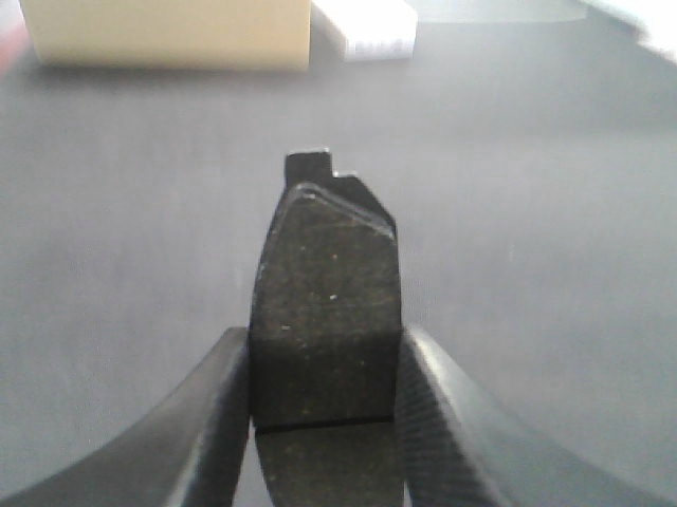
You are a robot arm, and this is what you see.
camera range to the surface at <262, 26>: 86.0 cm
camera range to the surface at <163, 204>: 56.8 cm
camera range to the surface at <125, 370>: 39.9 cm
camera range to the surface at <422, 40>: 103.3 cm
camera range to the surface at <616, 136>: 74.1 cm
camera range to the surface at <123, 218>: 54.4 cm
